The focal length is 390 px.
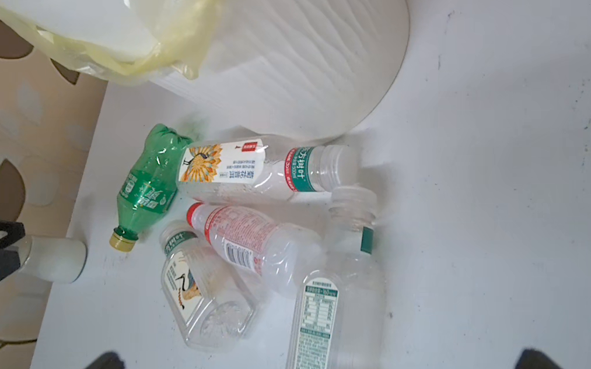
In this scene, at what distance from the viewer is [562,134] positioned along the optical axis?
27.5 cm

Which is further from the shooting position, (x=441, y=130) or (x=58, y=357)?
(x=58, y=357)

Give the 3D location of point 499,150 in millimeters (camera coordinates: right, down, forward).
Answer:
(162, -26, 300)

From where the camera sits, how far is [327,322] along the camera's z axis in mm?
288

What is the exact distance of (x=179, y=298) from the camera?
38.7 cm

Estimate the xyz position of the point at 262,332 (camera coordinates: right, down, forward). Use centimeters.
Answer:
(-3.0, 13.3, 39.8)

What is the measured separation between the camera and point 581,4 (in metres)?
0.288

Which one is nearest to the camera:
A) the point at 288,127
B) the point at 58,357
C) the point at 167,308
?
the point at 288,127

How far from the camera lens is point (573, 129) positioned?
27.1 centimetres

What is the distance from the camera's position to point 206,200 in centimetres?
45.5

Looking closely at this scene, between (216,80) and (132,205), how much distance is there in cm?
28.2

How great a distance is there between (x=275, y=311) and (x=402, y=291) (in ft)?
0.437

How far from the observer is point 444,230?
31.1 centimetres

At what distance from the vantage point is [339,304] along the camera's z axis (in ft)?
0.941

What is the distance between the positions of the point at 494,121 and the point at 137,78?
273 millimetres

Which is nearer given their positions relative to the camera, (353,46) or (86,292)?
(353,46)

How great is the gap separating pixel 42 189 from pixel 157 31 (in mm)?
686

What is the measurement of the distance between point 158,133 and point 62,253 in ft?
0.843

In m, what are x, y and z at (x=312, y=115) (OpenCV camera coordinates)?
(0.017, -0.061, 0.361)

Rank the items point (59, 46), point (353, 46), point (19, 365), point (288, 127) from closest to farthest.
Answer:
point (59, 46), point (353, 46), point (288, 127), point (19, 365)

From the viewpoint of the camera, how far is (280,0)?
25.7 centimetres

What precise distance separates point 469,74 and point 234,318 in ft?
0.980

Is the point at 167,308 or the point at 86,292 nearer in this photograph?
the point at 167,308
